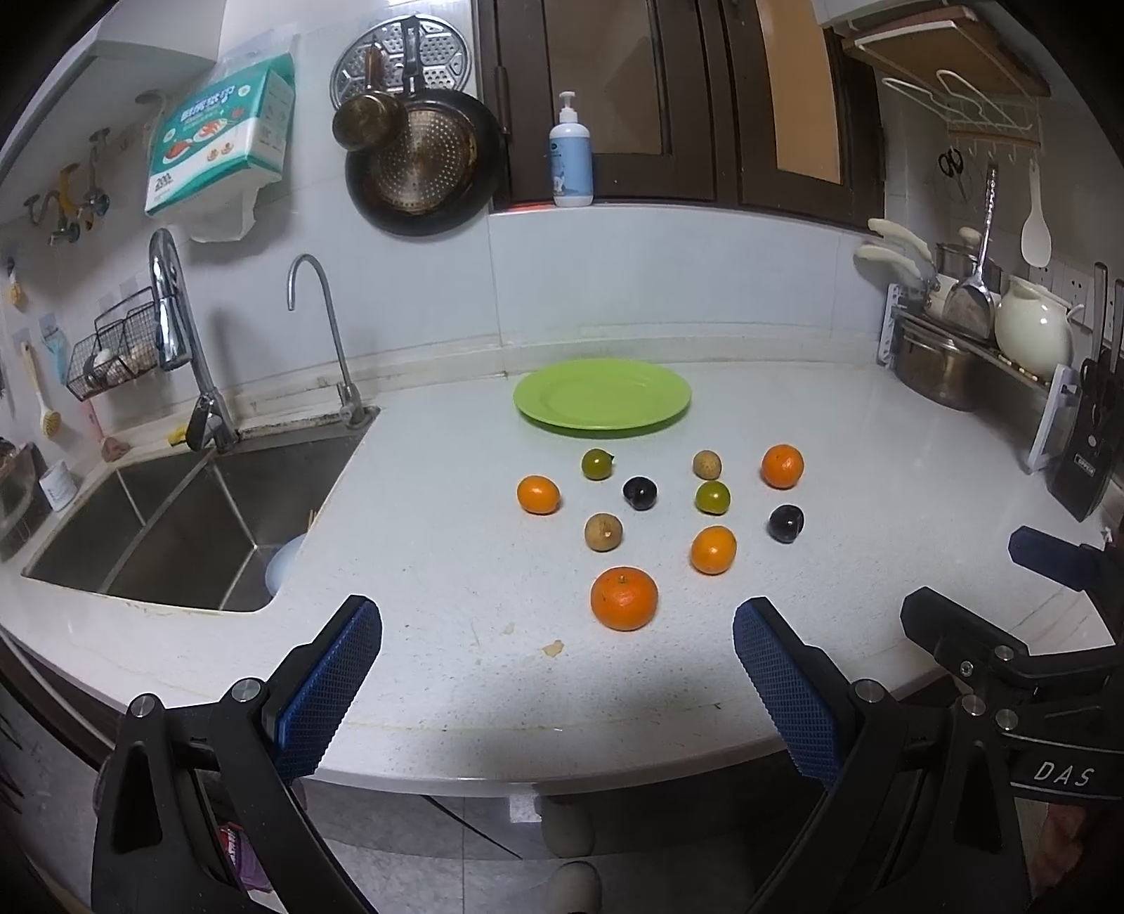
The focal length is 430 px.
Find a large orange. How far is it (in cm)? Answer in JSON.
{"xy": [624, 598], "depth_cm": 24.7}
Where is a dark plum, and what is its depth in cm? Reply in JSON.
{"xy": [785, 522], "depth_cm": 29.9}
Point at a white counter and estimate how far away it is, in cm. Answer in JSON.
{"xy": [879, 493], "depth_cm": 34.8}
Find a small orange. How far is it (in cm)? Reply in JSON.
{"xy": [714, 550], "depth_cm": 27.9}
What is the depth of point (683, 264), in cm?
58.3
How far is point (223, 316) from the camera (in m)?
0.547
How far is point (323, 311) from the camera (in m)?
0.578
